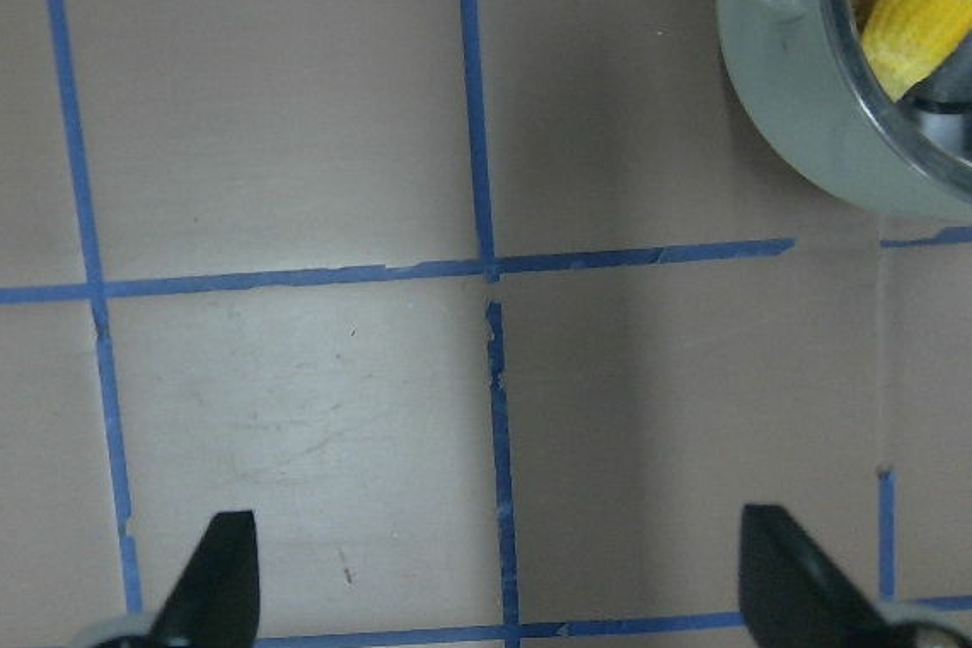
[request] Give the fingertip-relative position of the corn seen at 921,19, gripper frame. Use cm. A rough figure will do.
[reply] right by 22, up by 14 and forward by 23
